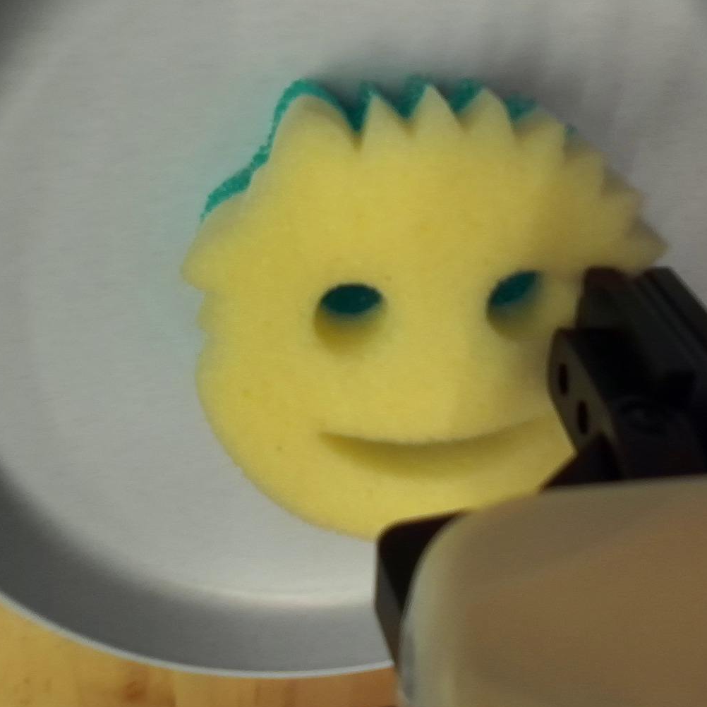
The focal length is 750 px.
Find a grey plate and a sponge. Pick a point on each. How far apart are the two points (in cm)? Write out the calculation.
Grey plate: pixel (34, 242), depth ≈ 17.2 cm
Sponge: pixel (401, 369), depth ≈ 15.7 cm
Offset in the image plane ≈ 8.7 cm
Depth offset = 17.2 − 15.7 = 1.5 cm
Distance = √(offset in the image plane² + depth offset²) = √(8.7² + 1.5²) = 8.8 cm
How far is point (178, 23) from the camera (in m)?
0.151
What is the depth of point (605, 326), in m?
0.139
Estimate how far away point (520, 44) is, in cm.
16.7
